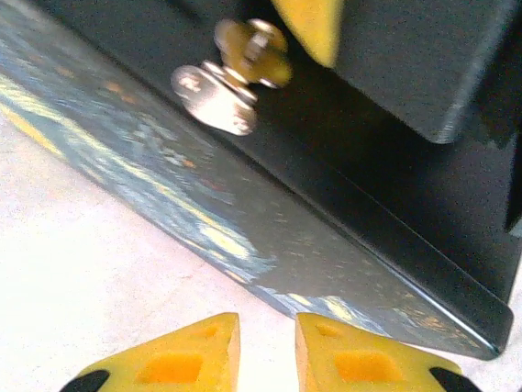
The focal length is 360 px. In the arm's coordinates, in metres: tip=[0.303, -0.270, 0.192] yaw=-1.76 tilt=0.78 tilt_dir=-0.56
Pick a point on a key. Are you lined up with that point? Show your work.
Key: pixel (218, 97)
Going straight down, the gripper lands at: (185, 306)
Offset right in the picture ≈ -0.016 m (as if seen from straight overhead; perspective puts the point's pixel right of the landing spot)
Offset up in the picture ≈ 0.059 m
Picture right, in the arm's axes = (cos(yaw), sin(yaw)) = (cos(-1.76), sin(-1.76)) = (-0.188, -0.982)
Picture up, in the arm's axes = (-sin(yaw), cos(yaw)) = (0.982, -0.188)
Move = offset right * picture right + offset up * picture up = -0.016 * (-0.188, -0.982) + 0.059 * (0.982, -0.188) = (0.061, 0.005) m
Target = tip + move = (0.303, -0.270) + (0.061, 0.005) = (0.364, -0.265) m
Distance to move = sqrt(0.061^2 + 0.005^2) = 0.061 m
Lined up (within 0.02 m)? 0.061 >= 0.02, so no
